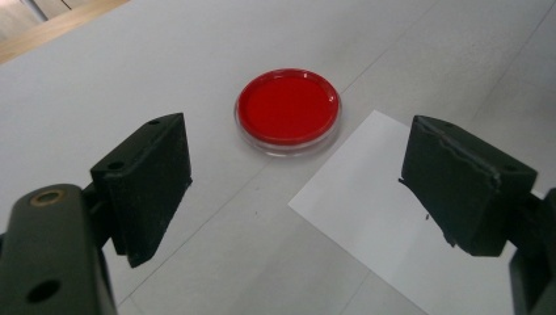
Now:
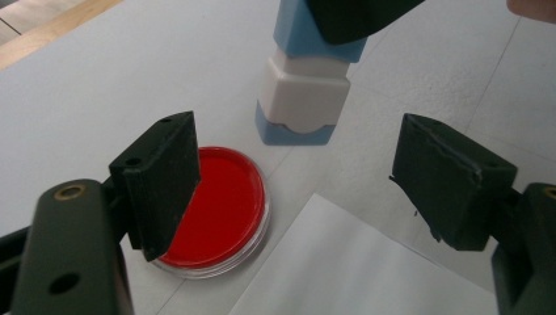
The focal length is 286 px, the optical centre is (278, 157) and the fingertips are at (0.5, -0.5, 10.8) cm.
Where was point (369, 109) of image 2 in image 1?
[419, 57]
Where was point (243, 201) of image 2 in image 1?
[314, 108]
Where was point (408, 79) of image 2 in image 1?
[454, 37]
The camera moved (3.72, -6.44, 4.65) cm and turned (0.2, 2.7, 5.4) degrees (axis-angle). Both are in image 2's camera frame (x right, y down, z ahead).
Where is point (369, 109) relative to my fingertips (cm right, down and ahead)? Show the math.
Same point in image 1: (419, 57)
Lens distortion: small
Without the rotation = (419, 57) rotated by (-0.2, -2.7, -5.4) degrees = (393, 48)
Parallax in y = 48 − 109 = -61 px
Pixels from centre = 48 − 157 = -109 px
Depth = (focal length × move down − pixels from centre × move ahead) ÷ parallax = (286 × (-6.44) − (-109) × 4.65) ÷ (-61) = (-1841.84 − (-506.85)) ÷ (-61) = -1334.99 ÷ (-61) = 21.9 cm
Right of the camera = (x − centre x) × depth ÷ focal length = (369 − 278) × 21.9 ÷ 286 = 7.0 cm
Down from the camera = (y − centre y) × depth ÷ focal length = (109 − 157) × 21.9 ÷ 286 = -3.7 cm
Offset = (right, down, depth) − fingertips = (7.0, -3.7, 21.9) − (0.5, -0.5, 10.8) = (6.5, -3.2, 11.1) cm
Would closing now pinch that exact spot? no
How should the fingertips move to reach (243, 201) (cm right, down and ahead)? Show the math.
Same point in image 1: (314, 108)
Lens distortion: small
Without the rotation = (314, 108) rotated by (-0.2, -2.7, -5.4) degrees = (296, 107)
Parallax in y = 107 − 201 = -94 px
Pixels from centre = 107 − 157 = -50 px
Depth = (focal length × move down − pixels from centre × move ahead) ÷ parallax = (286 × (-6.44) − (-50) × 4.65) ÷ (-94) = (-1841.84 − (-232.5)) ÷ (-94) = -1609.34 ÷ (-94) = 17.1 cm
Right of the camera = (x − centre x) × depth ÷ focal length = (243 − 278) × 17.1 ÷ 286 = -2.1 cm
Down from the camera = (y − centre y) × depth ÷ focal length = (201 − 157) × 17.1 ÷ 286 = 2.6 cm
Offset = (right, down, depth) − fingertips = (-2.1, 2.6, 17.1) − (0.5, -0.5, 10.8) = (-2.6, 3.1, 6.3) cm
Would closing now pinch that exact spot? no
